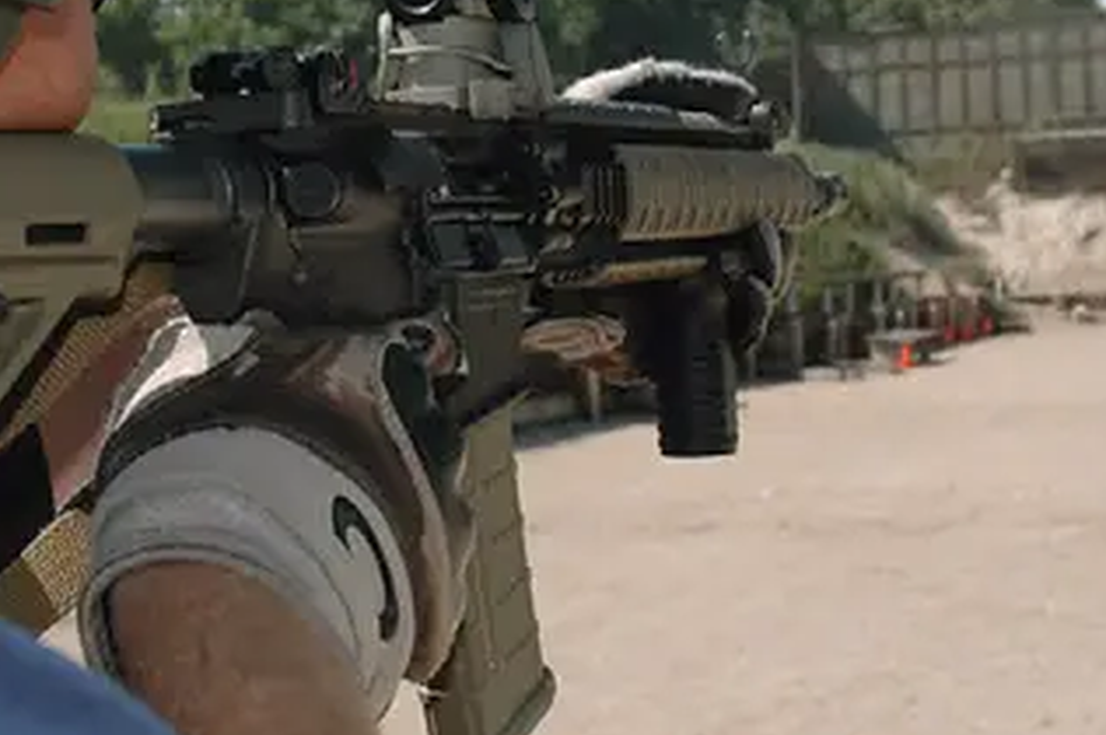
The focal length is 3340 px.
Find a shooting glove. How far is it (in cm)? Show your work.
Position in the image: (292, 484)
Endpoints: (113, 414), (467, 554)
Size in the image = √((467 - 113)² + (554 - 414)²) = 381 px
Physical size ≈ 10.6 cm
Distance from the camera = focal length × physical size / size in the image = 3340 × 10.6 / 381 = 92.9 cm
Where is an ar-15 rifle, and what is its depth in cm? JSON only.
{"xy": [330, 250], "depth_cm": 111.2}
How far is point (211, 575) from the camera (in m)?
0.83
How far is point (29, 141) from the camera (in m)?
0.93
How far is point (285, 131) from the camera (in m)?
1.11
